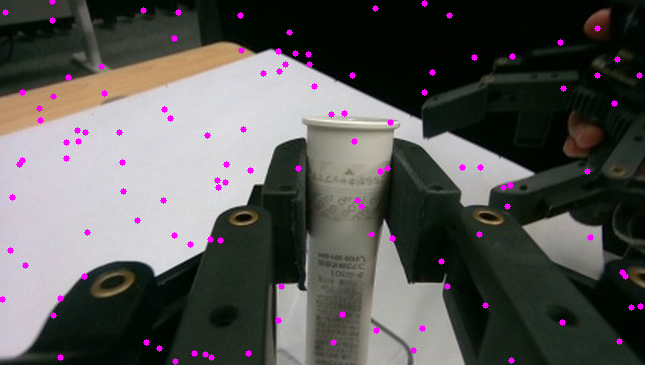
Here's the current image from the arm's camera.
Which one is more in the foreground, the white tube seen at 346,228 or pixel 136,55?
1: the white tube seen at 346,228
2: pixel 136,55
1

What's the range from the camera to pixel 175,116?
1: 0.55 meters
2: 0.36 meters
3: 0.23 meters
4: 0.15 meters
2

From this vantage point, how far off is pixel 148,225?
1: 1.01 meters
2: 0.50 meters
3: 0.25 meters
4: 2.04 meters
3

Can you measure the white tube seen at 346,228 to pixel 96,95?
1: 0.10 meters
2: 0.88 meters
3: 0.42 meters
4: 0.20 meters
3

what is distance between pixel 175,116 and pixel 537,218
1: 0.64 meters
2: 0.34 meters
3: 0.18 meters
2

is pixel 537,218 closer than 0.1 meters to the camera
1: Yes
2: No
2

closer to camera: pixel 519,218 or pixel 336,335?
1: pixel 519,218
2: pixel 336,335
2

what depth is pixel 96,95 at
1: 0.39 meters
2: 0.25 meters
1

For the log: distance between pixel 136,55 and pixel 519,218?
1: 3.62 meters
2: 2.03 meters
2

